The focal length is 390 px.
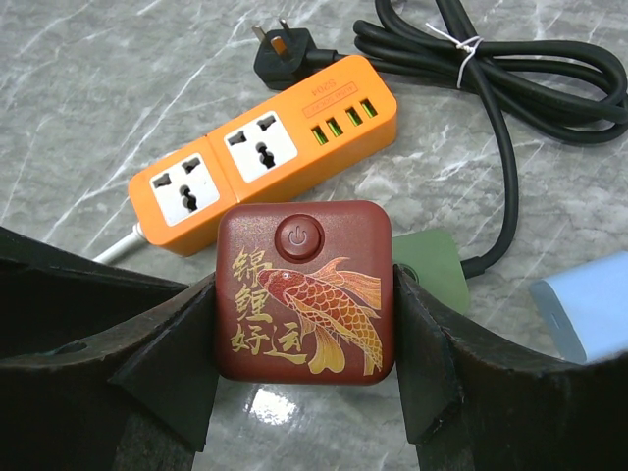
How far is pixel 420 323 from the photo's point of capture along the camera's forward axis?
0.098m

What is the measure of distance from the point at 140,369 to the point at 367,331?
0.061 m

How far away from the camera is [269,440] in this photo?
0.211 m

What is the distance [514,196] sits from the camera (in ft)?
0.696

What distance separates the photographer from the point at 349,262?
4.68 inches

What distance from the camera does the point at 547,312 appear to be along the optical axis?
0.198 meters

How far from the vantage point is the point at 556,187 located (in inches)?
8.65

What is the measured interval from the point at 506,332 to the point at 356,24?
19.7cm

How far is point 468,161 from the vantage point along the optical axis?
230 millimetres

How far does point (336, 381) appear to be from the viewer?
0.368 ft

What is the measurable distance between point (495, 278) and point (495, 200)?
4.5 cm

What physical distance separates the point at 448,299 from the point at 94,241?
222 mm

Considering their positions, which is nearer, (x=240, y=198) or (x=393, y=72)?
(x=240, y=198)

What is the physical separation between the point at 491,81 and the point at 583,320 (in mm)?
137

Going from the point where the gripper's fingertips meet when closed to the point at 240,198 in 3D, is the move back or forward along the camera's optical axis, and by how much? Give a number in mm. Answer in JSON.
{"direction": "forward", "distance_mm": 62}

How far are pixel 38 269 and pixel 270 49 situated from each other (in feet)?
0.604

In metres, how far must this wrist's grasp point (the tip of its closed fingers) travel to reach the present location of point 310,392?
0.095

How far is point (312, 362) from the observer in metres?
0.113

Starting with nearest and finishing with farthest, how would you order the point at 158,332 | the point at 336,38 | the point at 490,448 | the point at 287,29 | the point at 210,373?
the point at 490,448, the point at 158,332, the point at 210,373, the point at 287,29, the point at 336,38

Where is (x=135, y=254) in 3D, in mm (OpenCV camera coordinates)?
(-118, 14, 246)

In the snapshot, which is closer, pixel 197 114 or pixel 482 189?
pixel 482 189

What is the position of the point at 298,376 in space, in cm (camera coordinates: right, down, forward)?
(-0.7, 4.2, 11.3)

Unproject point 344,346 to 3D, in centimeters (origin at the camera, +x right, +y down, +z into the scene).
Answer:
(0.7, 3.3, 11.3)

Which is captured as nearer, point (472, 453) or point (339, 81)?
point (472, 453)

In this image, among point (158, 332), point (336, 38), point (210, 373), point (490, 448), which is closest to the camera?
point (490, 448)

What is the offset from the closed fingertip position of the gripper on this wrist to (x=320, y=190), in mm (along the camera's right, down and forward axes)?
(5, -45, 90)

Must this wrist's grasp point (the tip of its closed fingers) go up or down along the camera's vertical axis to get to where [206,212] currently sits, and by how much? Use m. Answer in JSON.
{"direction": "up", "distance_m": 0.030}
